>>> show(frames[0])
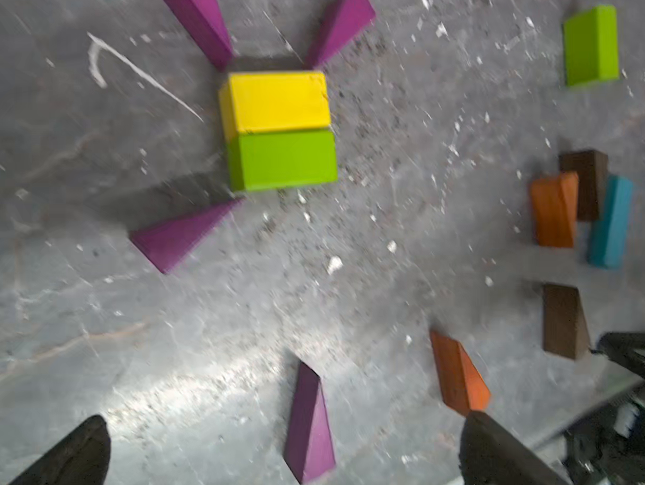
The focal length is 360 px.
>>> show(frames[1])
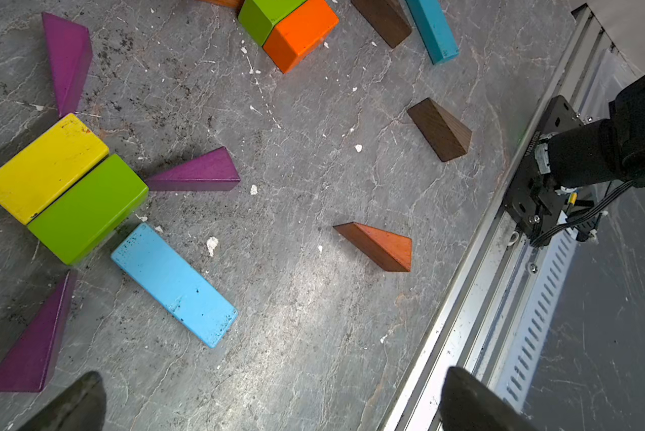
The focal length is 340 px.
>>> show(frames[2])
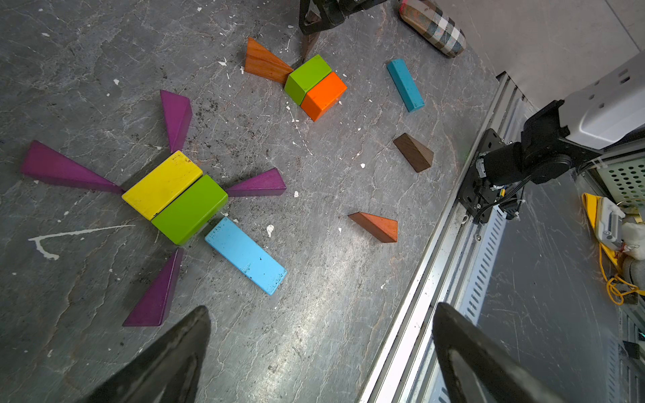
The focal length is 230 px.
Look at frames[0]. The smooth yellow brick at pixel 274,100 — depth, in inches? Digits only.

7.8

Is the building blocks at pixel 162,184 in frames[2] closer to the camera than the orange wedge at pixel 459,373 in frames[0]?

Yes.

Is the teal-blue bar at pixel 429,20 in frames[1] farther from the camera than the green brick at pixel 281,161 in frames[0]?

Yes.

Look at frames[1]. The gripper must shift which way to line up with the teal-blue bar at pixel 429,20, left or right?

right

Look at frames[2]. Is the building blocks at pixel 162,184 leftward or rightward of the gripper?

left

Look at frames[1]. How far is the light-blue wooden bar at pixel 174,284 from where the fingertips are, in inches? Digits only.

5.4

